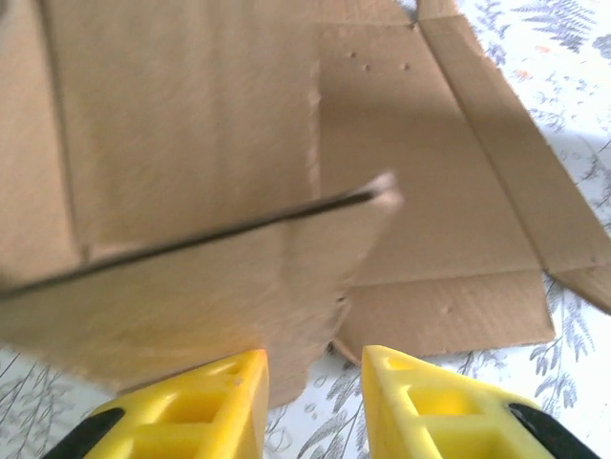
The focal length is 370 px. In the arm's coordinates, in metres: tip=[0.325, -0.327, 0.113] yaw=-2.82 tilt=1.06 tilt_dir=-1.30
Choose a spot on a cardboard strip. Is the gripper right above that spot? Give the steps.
Cardboard strip: at (183, 329)
Spot straight below the gripper: (298, 420)
Error right in the picture ~ -0.029 m
Error up in the picture ~ 0.001 m
Picture right, in the arm's axes = (cos(yaw), sin(yaw)) = (cos(-2.82), sin(-2.82)) = (-0.949, -0.316)
Picture up, in the arm's axes = (-sin(yaw), cos(yaw)) = (0.316, -0.949)
Move = error right * picture right + error up * picture up = -0.029 * (-0.949, -0.316) + 0.001 * (0.316, -0.949) = (0.028, 0.008) m
New position = tip + move = (0.325, -0.327) + (0.028, 0.008) = (0.353, -0.319) m
Distance to move = sqrt(0.028**2 + 0.008**2) = 0.029 m
Lined up (within 0.02 m)? 0.029 >= 0.02, so no
